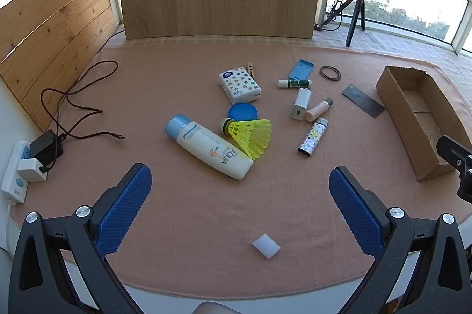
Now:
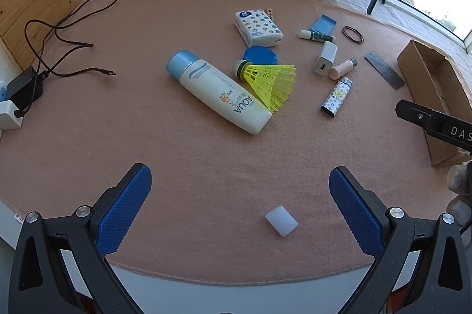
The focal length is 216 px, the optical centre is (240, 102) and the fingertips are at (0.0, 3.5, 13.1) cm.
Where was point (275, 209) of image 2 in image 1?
[261, 237]
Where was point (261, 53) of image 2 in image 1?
[242, 109]
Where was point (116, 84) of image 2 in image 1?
[125, 146]
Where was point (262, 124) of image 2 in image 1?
[246, 170]
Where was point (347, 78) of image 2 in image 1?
[323, 118]
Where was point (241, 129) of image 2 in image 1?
[228, 176]
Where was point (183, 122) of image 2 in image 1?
[182, 173]
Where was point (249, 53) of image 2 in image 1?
[233, 110]
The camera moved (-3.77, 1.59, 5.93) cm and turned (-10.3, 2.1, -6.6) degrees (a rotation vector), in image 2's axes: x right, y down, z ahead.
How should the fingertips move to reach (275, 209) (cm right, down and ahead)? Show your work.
In image 1: (261, 237)
Lens distortion: too large to triangulate
Depth ~ 20.1 cm
Right of the camera ~ 3.6 cm
Down from the camera ~ 11.1 cm
From the fingertips = (right, down, depth) - fingertips = (3.6, 11.1, 20.1) - (0.0, 3.5, 13.1) = (3.6, 7.6, 7.0) cm
Is that point where the fingertips would close? no
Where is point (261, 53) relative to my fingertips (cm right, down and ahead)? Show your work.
In image 1: (242, 109)
Lens distortion: small
With the camera's turn undone = (242, 109) rotated by (10.3, -2.1, 6.6) degrees = (235, 70)
Shift in x = 235 - 261 = -26 px
Pixels from centre = 235 - 240 = -5 px
Depth = (focal length * move right - pixels from centre * move ahead) / shift = (216 * (-3.77) - (-5) * 5.93) / (-26) = (-814.32 - (-29.65)) / (-26) = -784.67 / (-26) = 30.2 cm
Right of the camera ~ 2.9 cm
Down from the camera ~ -7.0 cm
From the fingertips = (right, down, depth) - fingertips = (2.9, -7.0, 30.2) - (0.0, 3.5, 13.1) = (2.9, -10.5, 17.1) cm
Is that point where the fingertips would close? no
